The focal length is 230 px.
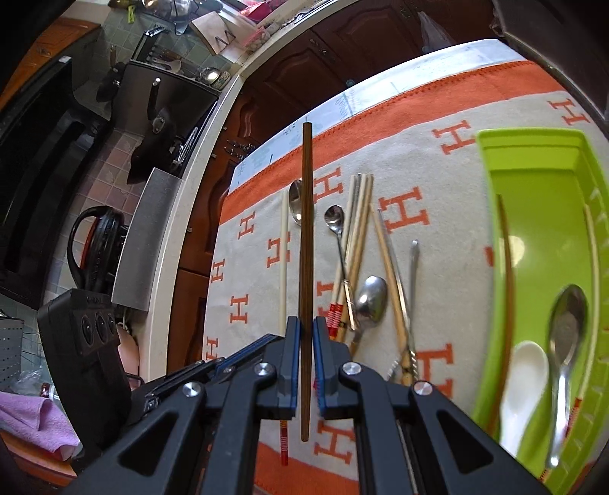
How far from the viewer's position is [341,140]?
29.9 centimetres

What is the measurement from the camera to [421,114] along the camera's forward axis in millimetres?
216

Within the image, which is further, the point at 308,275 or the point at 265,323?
the point at 265,323

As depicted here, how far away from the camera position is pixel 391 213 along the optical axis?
0.713 feet

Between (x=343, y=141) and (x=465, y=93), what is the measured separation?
189mm

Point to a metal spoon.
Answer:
[567, 324]

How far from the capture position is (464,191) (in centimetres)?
16.9

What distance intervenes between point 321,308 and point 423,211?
14.3cm

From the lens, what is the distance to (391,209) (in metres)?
0.219

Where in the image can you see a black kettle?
[99,243]

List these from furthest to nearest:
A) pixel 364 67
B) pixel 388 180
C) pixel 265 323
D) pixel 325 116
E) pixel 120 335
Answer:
pixel 364 67, pixel 120 335, pixel 325 116, pixel 265 323, pixel 388 180

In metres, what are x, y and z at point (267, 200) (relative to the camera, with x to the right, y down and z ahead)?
(-0.062, -0.103, 0.376)

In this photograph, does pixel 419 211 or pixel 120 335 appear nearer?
pixel 419 211

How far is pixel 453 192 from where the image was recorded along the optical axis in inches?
6.97

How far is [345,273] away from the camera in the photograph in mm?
227

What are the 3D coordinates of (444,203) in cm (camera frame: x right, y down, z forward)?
(12.7, -5.4, 18.1)

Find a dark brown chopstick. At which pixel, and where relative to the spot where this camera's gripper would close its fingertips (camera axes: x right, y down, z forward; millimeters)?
(306, 228), offset (0, -56, 6)

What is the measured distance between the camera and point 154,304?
38.4cm

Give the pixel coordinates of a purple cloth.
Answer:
(34, 419)

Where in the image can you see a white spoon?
(525,380)

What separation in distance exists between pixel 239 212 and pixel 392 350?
0.370 metres

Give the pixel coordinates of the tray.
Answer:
(533, 160)

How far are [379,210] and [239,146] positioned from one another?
0.605 meters
